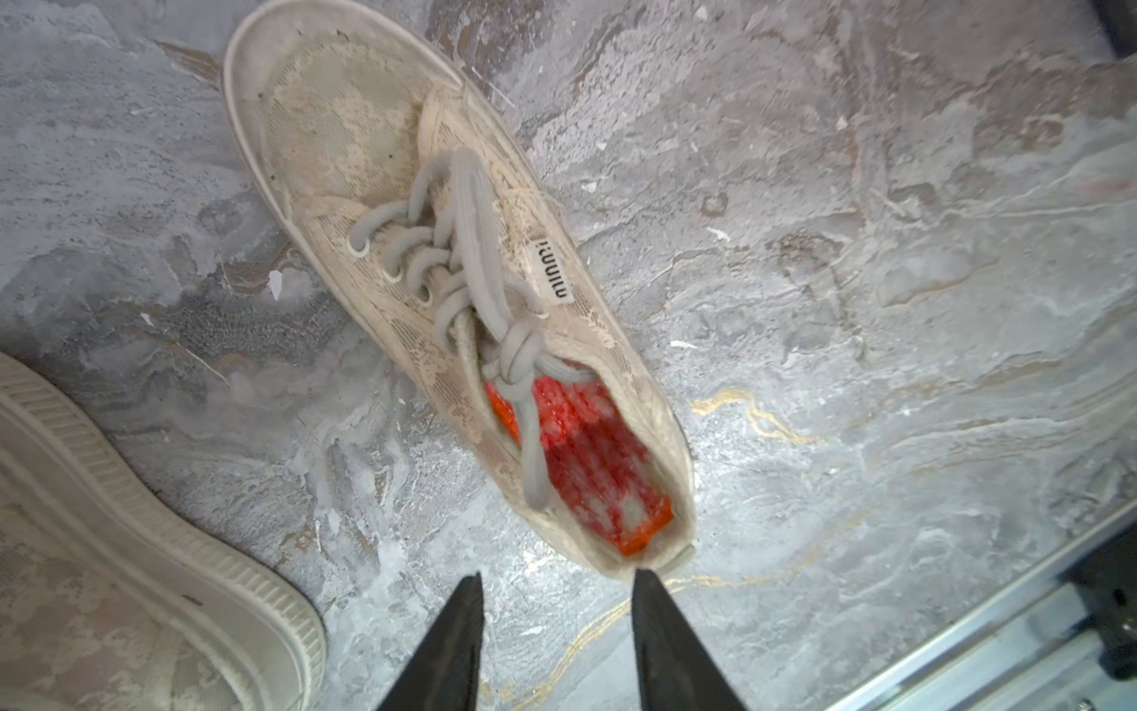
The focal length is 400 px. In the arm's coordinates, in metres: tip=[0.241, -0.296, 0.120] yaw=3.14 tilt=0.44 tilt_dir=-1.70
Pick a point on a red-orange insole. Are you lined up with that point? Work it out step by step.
Red-orange insole: at (597, 457)
Spot straight below the gripper: (546, 463)
Offset right in the image ≈ 0.015 m
Offset up in the image ≈ 0.020 m
Image right, in the arm's axes = (cos(yaw), sin(yaw)) = (cos(3.14), sin(3.14)) = (-1.000, 0.002)
Image up, in the arm's axes = (-sin(yaw), cos(yaw)) = (-0.002, -1.000)
Move = offset right × image right + offset up × image up = 0.015 × (-1.000, 0.002) + 0.020 × (-0.002, -1.000) = (-0.015, -0.020) m
New position = tip + move = (0.241, -0.296) + (-0.015, -0.020) = (0.226, -0.316) m
Distance to move = √((-0.015)² + (-0.020)²) = 0.025 m
Lined up (within 0.02 m)? 0.025 ≥ 0.02, so no
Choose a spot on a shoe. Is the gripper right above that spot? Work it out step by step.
Shoe: at (144, 618)
Spot straight below the gripper: (546, 463)
Offset right in the image ≈ -0.155 m
Offset up in the image ≈ -0.040 m
Image right, in the arm's axes = (cos(yaw), sin(yaw)) = (cos(3.14), sin(3.14)) = (-1.000, 0.002)
Image up, in the arm's axes = (-sin(yaw), cos(yaw)) = (-0.002, -1.000)
Move = offset right × image right + offset up × image up = -0.155 × (-1.000, 0.002) + (-0.040) × (-0.002, -1.000) = (0.155, 0.040) m
New position = tip + move = (0.241, -0.296) + (0.155, 0.040) = (0.396, -0.256) m
Distance to move = √(0.155² + 0.040²) = 0.160 m
Lined up (within 0.02 m)? 0.160 ≥ 0.02, so no
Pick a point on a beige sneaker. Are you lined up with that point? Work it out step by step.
Beige sneaker: at (310, 75)
Spot straight below the gripper: (546, 463)
Offset right in the image ≈ -0.083 m
Offset up in the image ≈ 0.145 m
Image right, in the arm's axes = (cos(yaw), sin(yaw)) = (cos(3.14), sin(3.14)) = (-1.000, 0.002)
Image up, in the arm's axes = (-sin(yaw), cos(yaw)) = (-0.002, -1.000)
Move = offset right × image right + offset up × image up = -0.083 × (-1.000, 0.002) + 0.145 × (-0.002, -1.000) = (0.083, -0.145) m
New position = tip + move = (0.241, -0.296) + (0.083, -0.145) = (0.324, -0.441) m
Distance to move = √(0.083² + (-0.145)²) = 0.167 m
Lined up (within 0.02 m)? 0.167 ≥ 0.02, so no
